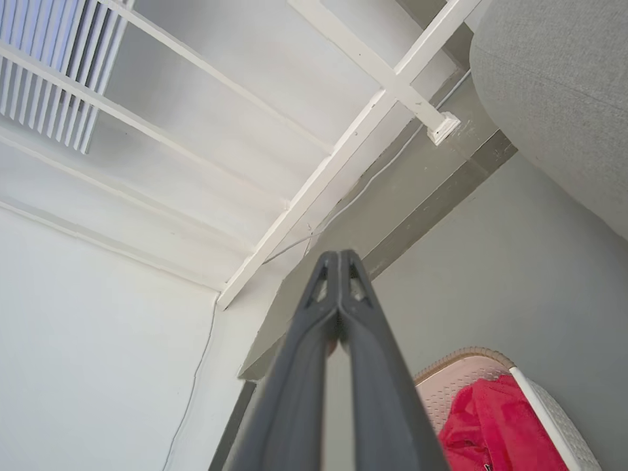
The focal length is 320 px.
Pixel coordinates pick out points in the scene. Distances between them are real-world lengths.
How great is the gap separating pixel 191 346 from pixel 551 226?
1.01 metres

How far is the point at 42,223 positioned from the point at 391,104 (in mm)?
935

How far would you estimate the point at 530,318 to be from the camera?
457 mm

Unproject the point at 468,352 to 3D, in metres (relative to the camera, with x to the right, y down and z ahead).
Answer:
(0.189, 0.143, 0.383)

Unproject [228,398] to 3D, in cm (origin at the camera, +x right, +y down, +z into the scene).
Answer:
(-28.8, 55.3, 108.7)

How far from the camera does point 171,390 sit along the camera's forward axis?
1.01 meters

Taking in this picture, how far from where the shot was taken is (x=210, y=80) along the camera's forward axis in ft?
2.84

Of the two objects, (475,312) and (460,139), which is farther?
(460,139)

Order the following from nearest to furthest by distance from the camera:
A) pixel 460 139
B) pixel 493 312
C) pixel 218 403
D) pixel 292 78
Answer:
1. pixel 493 312
2. pixel 460 139
3. pixel 292 78
4. pixel 218 403

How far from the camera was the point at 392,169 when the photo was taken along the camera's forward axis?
851 millimetres

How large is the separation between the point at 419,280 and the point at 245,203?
666mm

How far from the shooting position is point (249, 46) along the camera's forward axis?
2.705 ft

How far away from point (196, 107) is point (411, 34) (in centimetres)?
61.3

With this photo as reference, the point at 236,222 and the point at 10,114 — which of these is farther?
the point at 236,222

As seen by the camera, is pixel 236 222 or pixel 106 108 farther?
pixel 236 222

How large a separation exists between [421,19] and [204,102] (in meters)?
0.60

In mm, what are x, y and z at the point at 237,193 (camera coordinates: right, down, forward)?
(-257, -142, 1096)

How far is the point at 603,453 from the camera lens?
1.043 feet

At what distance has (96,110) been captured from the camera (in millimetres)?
747

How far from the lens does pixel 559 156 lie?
265 mm

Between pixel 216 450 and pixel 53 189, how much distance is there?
946 mm

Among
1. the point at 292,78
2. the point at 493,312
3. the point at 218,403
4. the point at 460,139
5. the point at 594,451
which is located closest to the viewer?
the point at 594,451

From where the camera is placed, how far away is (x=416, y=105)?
68.5cm
